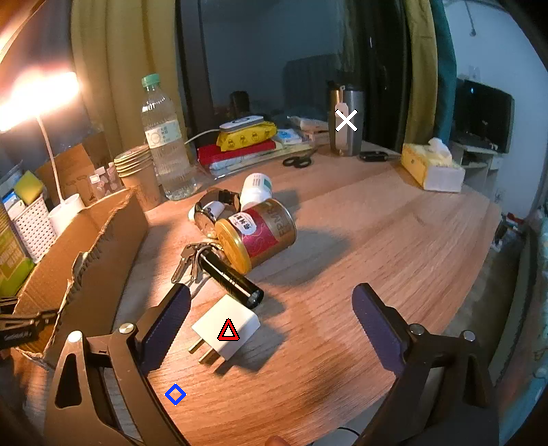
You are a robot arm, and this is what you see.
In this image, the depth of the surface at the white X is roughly 37.1 cm.
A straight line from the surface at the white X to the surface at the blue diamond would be 48.3 cm long.
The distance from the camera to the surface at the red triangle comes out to 13.6 cm.
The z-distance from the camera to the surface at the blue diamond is 10.9 cm.
